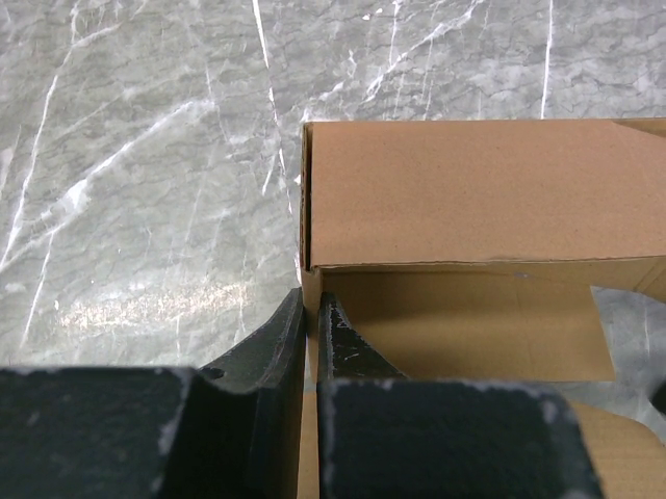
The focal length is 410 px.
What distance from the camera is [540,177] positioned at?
4.95 inches

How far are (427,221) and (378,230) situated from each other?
1.4 cm

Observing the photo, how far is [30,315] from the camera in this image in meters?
0.203

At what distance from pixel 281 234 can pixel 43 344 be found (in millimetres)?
131

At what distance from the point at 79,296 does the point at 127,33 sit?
15.8cm

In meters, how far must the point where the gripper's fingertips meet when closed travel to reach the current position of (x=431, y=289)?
0.091

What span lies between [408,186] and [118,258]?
0.164 metres

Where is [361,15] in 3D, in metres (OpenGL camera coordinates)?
(0.019, 0.154, -0.263)

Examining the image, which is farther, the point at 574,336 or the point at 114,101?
the point at 114,101

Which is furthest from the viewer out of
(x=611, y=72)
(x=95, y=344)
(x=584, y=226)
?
(x=611, y=72)

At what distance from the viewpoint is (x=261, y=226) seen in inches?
8.86

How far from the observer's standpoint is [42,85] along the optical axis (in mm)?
230

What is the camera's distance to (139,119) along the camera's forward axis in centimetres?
23.1

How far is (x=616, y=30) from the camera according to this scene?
0.925ft

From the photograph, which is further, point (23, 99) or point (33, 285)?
point (23, 99)

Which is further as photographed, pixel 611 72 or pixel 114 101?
pixel 611 72

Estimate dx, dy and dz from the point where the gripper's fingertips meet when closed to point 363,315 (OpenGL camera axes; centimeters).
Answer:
(2.3, -1.5, -6.4)

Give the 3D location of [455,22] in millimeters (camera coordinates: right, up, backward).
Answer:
(82, 153, -269)

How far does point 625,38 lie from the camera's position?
0.281 meters

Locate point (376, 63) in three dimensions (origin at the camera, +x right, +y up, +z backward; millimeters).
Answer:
(28, 119, -255)

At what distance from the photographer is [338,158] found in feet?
0.432

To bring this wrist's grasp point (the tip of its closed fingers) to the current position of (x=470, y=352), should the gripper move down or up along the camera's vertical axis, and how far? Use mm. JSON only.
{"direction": "down", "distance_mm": 33}

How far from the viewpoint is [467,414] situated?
31 millimetres

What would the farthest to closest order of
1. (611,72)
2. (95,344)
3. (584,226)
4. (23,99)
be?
(611,72)
(23,99)
(95,344)
(584,226)

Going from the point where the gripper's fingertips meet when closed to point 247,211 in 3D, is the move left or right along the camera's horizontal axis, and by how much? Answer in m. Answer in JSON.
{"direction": "left", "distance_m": 0.041}

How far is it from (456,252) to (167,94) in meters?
0.203

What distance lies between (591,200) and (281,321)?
0.323 ft
